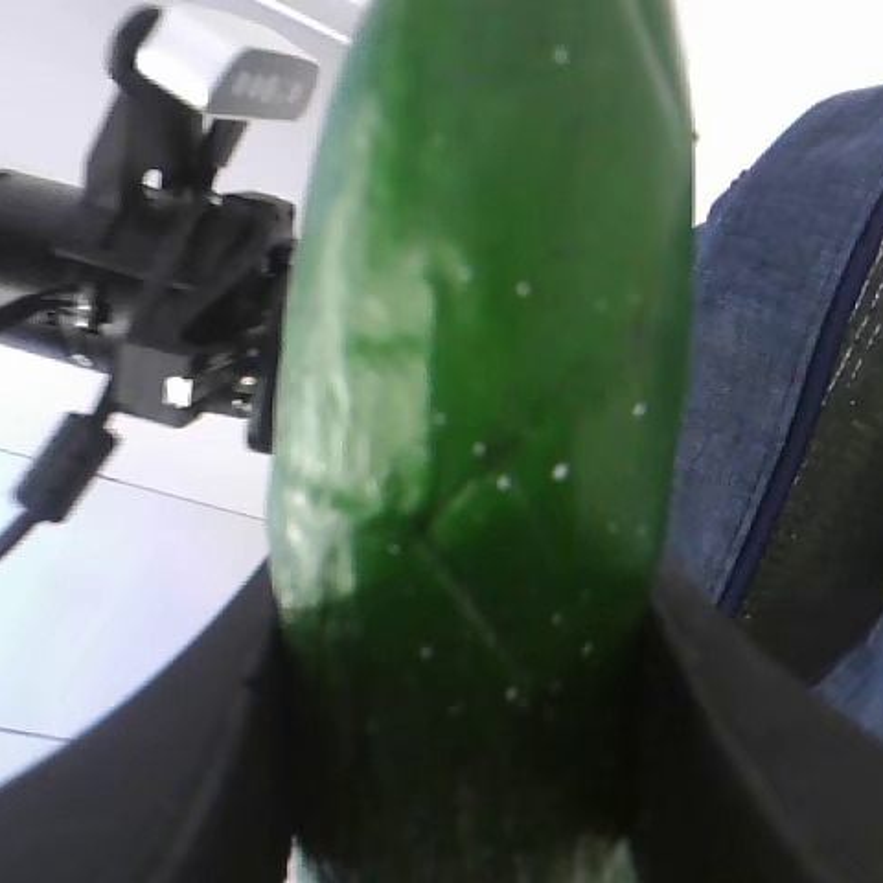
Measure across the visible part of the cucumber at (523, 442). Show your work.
Real size ≈ 3.8 cm
Edge pixels: (277, 424), (671, 453)
Apparent size = √((671 - 277)² + (453 - 424)²) = 395 px
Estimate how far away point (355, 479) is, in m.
0.080
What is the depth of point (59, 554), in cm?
135.6
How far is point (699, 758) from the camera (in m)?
0.076
